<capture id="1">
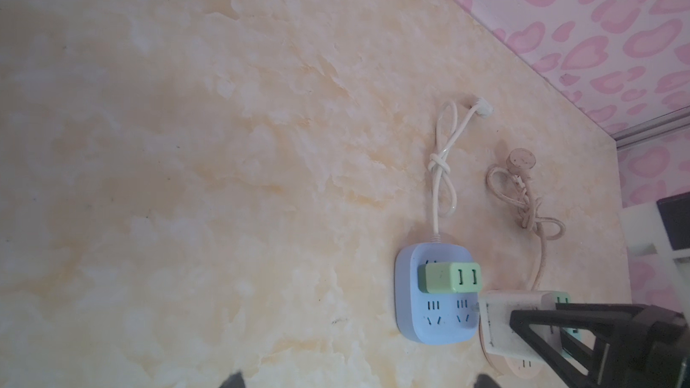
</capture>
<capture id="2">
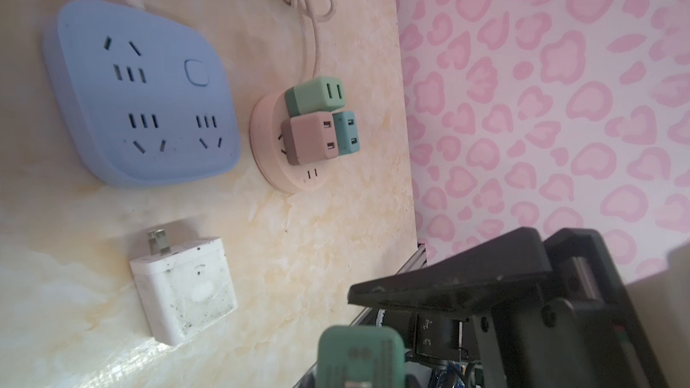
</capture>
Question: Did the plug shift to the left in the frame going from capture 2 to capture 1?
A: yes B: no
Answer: B

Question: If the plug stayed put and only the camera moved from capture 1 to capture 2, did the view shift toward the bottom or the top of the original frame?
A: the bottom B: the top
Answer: A

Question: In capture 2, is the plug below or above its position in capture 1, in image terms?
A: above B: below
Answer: A

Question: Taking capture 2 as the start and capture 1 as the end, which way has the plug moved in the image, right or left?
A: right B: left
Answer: A

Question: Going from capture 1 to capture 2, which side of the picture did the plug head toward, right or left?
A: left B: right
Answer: A

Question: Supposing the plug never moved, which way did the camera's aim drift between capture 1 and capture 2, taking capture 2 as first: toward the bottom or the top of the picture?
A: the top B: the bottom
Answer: A

